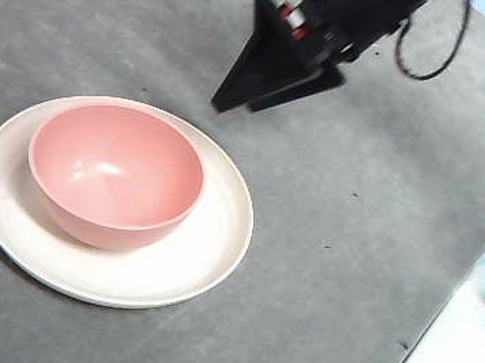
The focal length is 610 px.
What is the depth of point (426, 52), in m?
0.807
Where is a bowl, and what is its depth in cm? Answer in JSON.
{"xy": [118, 174], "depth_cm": 48.2}
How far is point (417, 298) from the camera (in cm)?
53.7
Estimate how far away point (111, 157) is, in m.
0.479
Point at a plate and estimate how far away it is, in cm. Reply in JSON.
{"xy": [163, 272], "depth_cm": 45.1}
